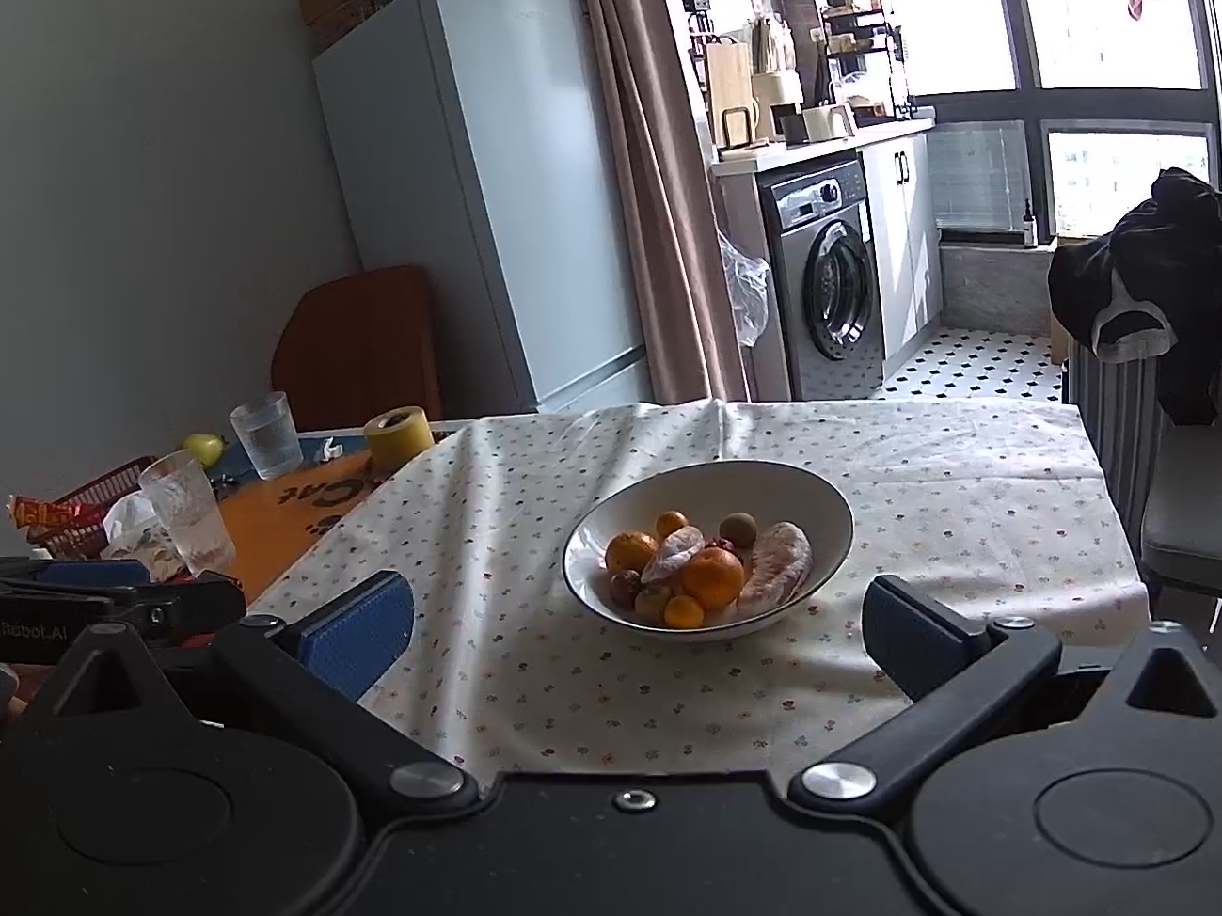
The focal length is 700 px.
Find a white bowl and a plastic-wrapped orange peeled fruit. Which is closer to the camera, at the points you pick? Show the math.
White bowl: at (706, 492), depth ≈ 57.0 cm
Plastic-wrapped orange peeled fruit: at (710, 576), depth ≈ 44.5 cm
Comparison: 44.5 < 57.0
Closer: plastic-wrapped orange peeled fruit
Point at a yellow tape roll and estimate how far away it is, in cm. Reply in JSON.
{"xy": [397, 436], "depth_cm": 80.4}
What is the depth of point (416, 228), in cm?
138.1
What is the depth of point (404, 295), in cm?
139.3
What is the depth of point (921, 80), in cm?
263.6
